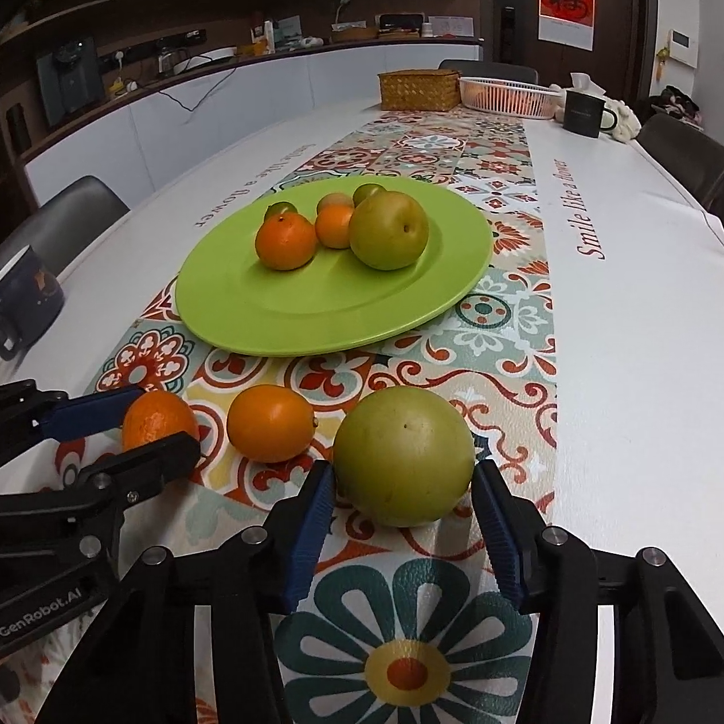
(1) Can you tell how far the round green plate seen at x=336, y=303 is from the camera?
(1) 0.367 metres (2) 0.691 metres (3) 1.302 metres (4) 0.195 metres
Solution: 4
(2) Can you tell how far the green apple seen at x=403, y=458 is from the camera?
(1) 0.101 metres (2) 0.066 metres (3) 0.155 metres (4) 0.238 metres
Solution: 1
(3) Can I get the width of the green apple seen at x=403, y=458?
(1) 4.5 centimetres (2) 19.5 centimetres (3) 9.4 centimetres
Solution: 1
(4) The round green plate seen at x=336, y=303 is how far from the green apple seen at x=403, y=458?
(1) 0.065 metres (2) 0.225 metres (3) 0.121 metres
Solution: 3
